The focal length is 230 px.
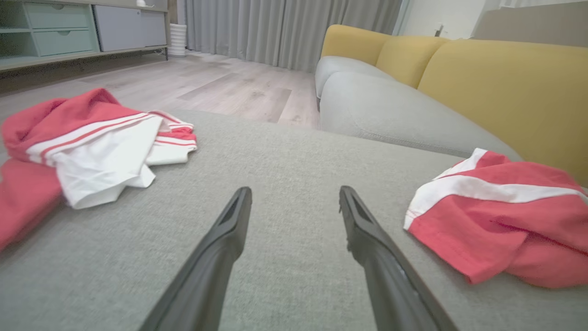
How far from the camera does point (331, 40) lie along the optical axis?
252.7 centimetres

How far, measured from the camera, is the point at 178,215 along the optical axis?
0.639 ft

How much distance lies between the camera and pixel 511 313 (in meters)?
0.164

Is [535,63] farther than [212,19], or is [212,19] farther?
[212,19]

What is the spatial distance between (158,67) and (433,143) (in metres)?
2.516

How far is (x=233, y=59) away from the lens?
3364 mm

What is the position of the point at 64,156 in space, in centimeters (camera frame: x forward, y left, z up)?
(18.1, 19.4, 1.6)

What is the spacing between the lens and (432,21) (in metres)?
2.068

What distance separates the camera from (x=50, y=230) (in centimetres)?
16.5

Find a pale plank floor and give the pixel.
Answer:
[220, 87]

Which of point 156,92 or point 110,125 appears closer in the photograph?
point 110,125

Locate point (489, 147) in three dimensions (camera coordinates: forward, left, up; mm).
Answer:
(625, -558, 81)

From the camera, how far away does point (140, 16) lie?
194.2 cm

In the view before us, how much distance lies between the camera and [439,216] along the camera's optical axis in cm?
20.6

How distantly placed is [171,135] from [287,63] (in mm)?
3591

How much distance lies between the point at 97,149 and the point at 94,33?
2.120 meters

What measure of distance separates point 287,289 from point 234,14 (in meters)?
3.921

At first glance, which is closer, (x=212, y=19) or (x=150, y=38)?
(x=150, y=38)
